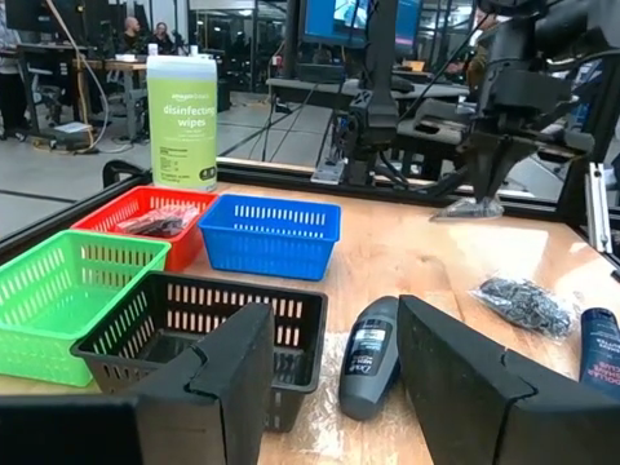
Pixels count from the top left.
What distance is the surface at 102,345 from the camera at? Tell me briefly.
Somewhere near 288 mm.
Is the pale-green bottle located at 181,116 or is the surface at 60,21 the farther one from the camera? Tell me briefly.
That's the surface at 60,21.
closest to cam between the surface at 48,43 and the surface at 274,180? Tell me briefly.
The surface at 274,180 is the nearer one.
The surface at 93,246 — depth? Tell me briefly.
Its depth is about 401 mm.
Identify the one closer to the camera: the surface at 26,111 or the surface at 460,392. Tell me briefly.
The surface at 460,392 is in front.
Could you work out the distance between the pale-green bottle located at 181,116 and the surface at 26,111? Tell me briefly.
The distance is about 4207 mm.
